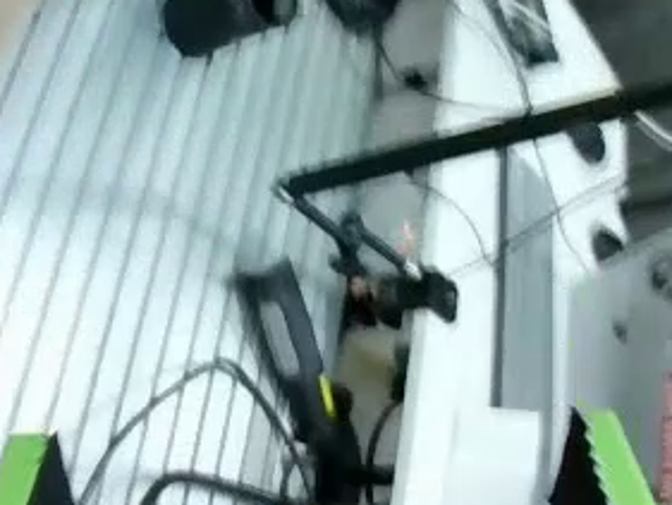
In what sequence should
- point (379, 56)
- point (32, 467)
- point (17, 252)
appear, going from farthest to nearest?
point (379, 56)
point (17, 252)
point (32, 467)

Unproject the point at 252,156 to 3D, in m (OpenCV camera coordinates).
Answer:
(-0.080, -0.092, 0.829)

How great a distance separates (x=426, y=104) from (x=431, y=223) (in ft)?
0.637

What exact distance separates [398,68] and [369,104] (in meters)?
0.088

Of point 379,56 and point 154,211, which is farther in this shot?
point 379,56

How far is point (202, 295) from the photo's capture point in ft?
2.446

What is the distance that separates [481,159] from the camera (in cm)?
98.8

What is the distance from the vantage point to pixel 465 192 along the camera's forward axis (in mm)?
938

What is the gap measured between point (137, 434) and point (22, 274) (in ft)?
0.523

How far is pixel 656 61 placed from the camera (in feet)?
9.322

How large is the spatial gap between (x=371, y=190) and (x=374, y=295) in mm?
135

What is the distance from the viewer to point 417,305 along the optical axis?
2.738 ft

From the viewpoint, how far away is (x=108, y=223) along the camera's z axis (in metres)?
0.670

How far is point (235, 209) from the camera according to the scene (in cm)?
79.7

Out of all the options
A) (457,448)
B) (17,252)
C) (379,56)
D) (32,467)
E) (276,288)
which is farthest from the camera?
(379,56)

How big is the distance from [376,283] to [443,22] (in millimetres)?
386

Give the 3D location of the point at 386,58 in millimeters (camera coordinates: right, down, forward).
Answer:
(64, -239, 1056)

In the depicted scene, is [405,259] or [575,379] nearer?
[405,259]

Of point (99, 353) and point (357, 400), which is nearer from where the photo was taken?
point (99, 353)

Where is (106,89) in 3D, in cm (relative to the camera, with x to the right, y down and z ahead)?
(-18.8, -13.4, 68.8)

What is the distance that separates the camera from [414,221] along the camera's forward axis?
0.893 metres

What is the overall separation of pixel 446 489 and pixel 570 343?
1.146ft

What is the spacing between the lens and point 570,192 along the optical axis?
1187mm
